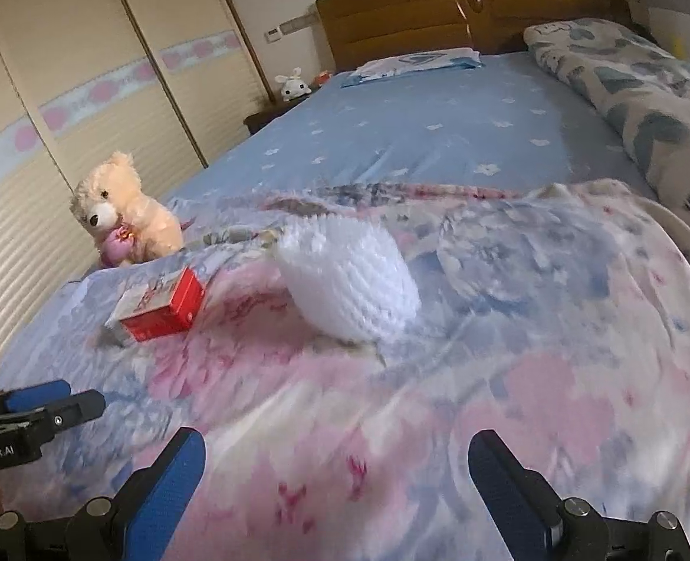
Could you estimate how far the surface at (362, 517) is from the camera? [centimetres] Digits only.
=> 12
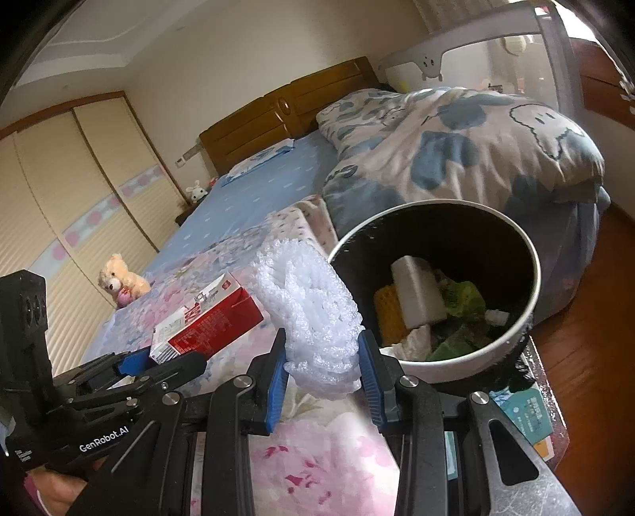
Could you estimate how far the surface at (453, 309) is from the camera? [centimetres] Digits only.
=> 25
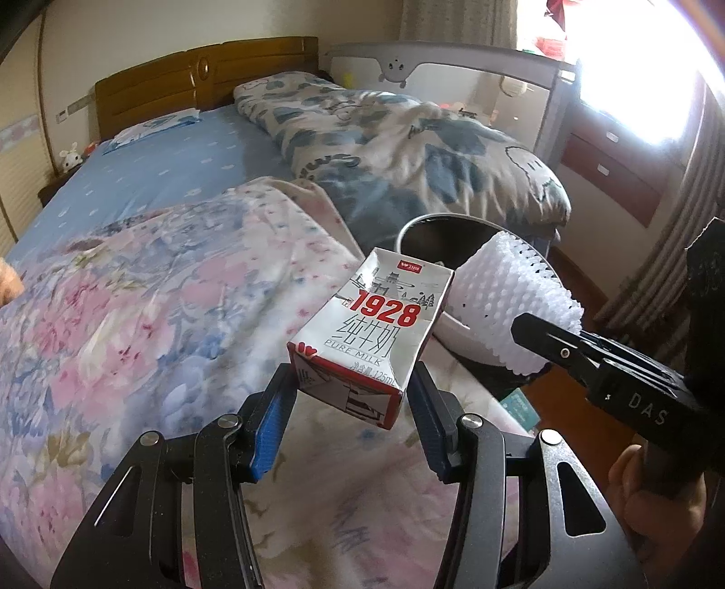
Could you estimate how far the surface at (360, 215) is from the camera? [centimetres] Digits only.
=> 35
